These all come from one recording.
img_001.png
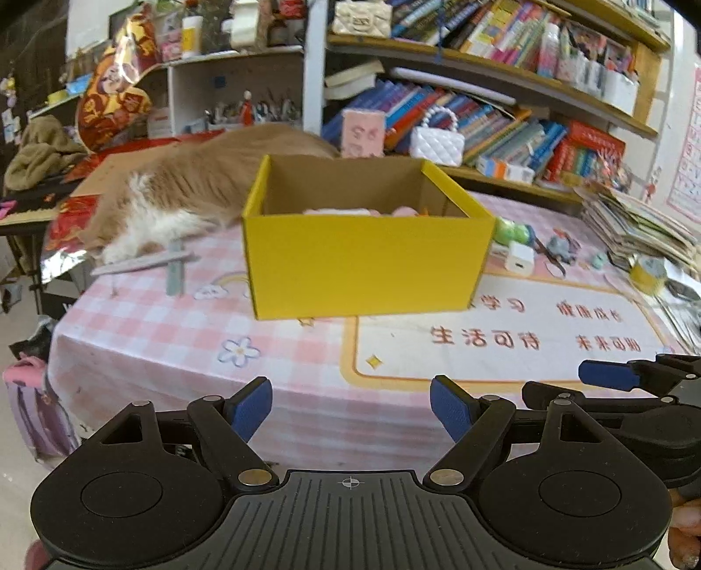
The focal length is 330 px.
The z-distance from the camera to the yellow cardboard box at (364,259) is 30 cm.
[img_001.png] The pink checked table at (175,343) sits 29 cm from the camera.
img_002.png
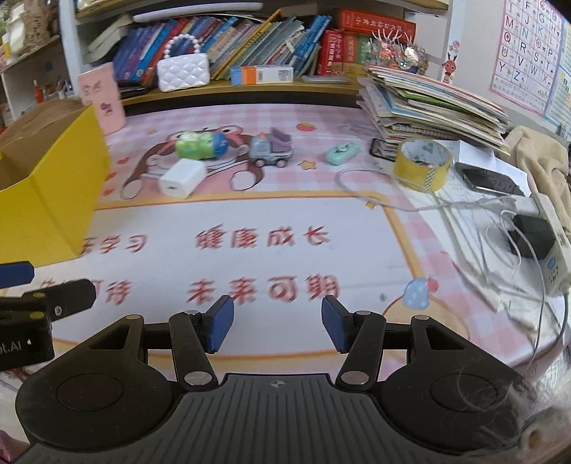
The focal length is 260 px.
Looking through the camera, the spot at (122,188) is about 34 cm away.
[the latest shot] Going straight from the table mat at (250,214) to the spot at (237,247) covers 5 cm.
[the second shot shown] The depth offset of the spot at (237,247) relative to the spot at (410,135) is -15 cm.
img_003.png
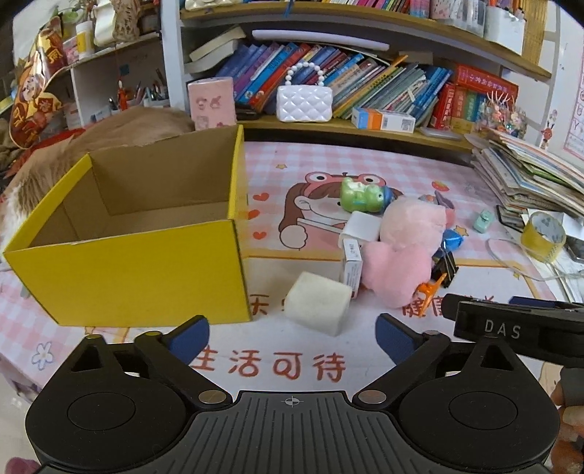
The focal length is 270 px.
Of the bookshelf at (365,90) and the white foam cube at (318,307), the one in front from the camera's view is the white foam cube.
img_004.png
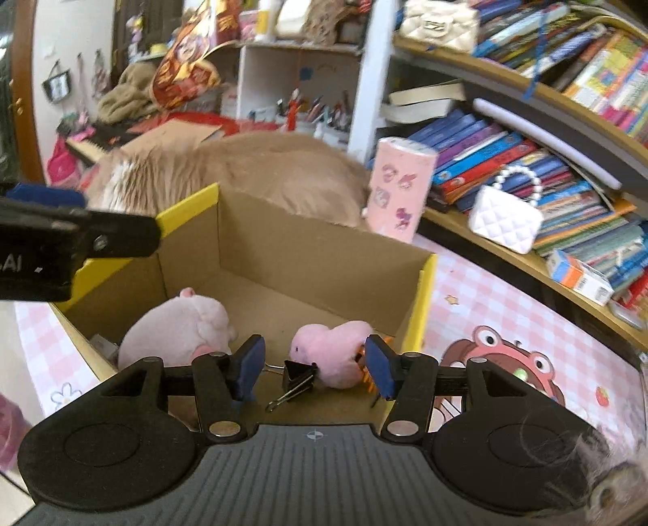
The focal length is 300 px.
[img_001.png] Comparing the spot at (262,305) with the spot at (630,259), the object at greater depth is the spot at (630,259).
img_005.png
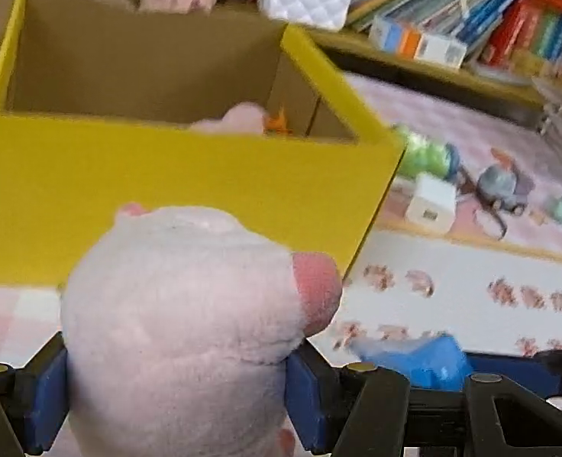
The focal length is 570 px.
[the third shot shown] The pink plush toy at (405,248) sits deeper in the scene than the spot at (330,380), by 5 cm.
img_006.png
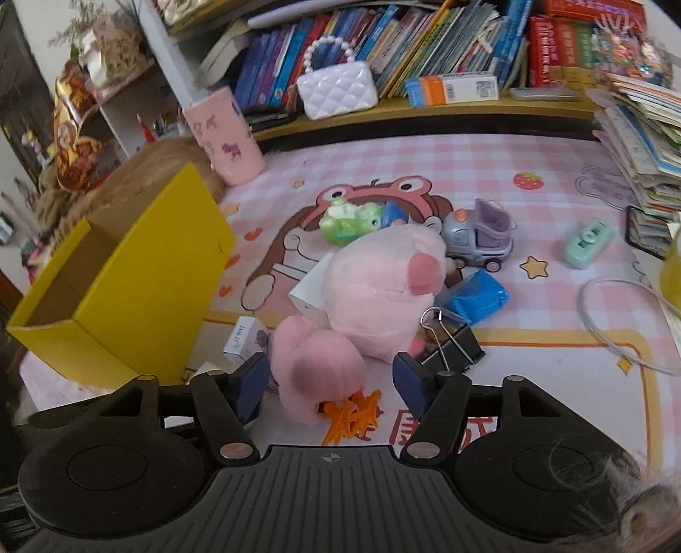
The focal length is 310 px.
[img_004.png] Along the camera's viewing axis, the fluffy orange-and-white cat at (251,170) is 42 cm out.
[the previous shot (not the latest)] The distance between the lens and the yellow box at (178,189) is 30 cm.
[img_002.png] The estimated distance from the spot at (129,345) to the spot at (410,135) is 50 cm.
